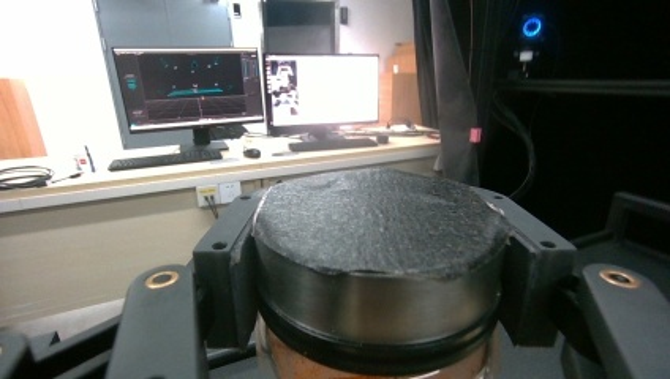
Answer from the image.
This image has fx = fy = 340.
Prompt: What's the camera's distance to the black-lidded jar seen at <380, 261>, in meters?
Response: 0.063 meters.

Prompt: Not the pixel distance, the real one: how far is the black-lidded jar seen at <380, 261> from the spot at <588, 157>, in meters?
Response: 1.417 meters.

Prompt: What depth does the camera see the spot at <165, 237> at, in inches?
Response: 53.1 inches.

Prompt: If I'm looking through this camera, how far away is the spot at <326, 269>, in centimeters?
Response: 6.2 centimeters.

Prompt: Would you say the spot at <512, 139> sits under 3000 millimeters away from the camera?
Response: Yep.

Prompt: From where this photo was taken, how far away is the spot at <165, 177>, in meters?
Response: 1.286 meters.

